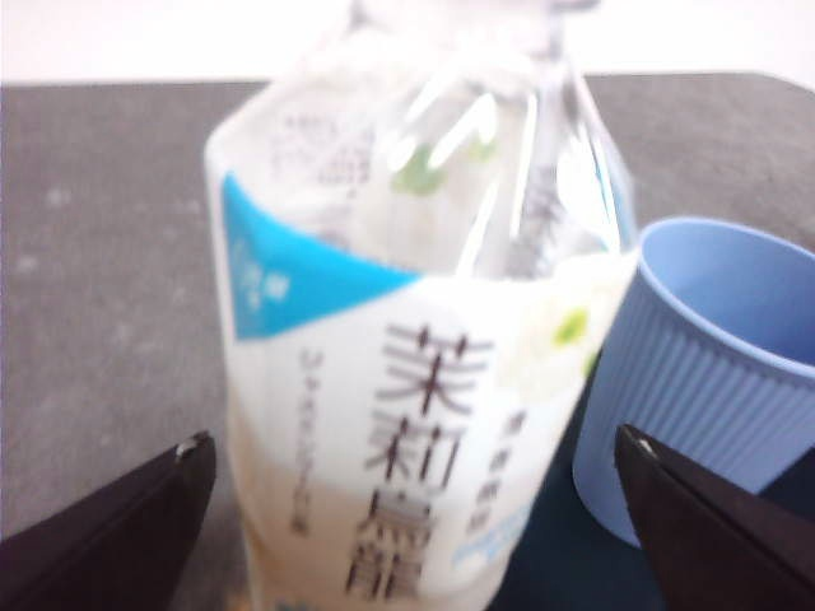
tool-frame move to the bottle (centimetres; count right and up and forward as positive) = [0.0, 3.9, -4.2]
